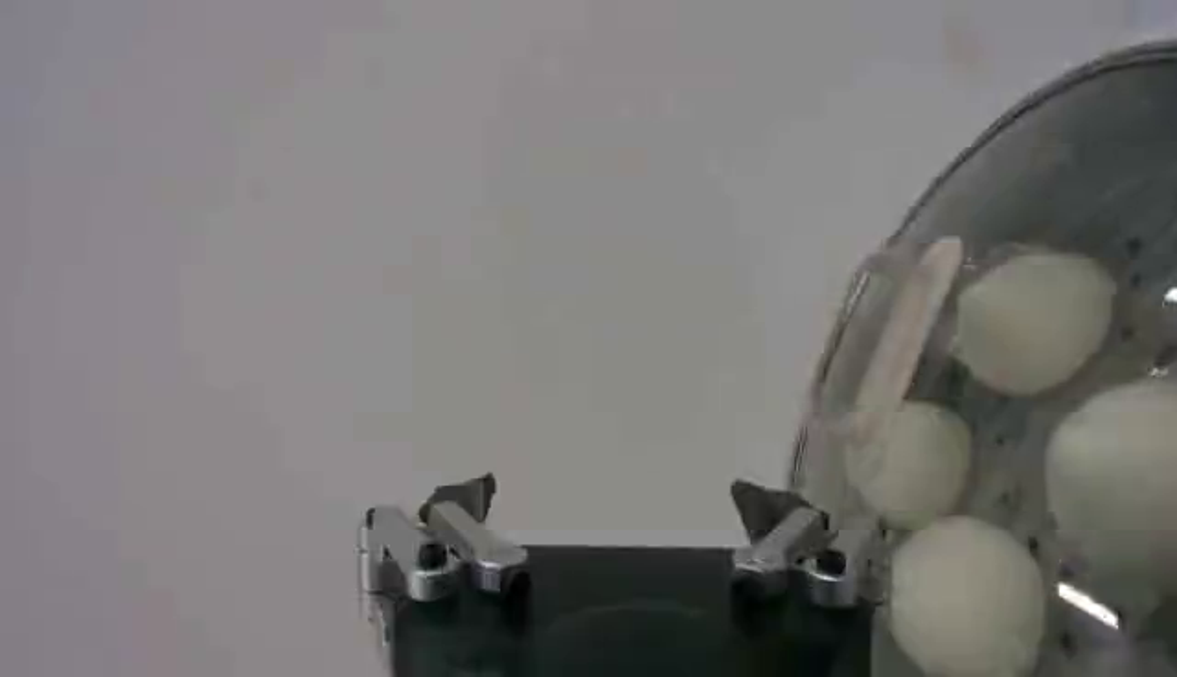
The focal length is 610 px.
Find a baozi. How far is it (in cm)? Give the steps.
Location: (1034, 319)
Edges: (991, 267), (1077, 370)
Size in the image = sqrt((1077 - 991)^2 + (370 - 267)^2) = 134 px
True size ≈ 6.5 cm
Depth = focal length * true size / size in the image = 610 * 6.5 / 134 = 29.6 cm
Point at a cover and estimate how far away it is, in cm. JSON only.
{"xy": [1102, 127], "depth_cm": 28.1}
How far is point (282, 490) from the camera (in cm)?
66.2
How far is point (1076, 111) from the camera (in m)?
0.279
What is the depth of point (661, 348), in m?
0.630
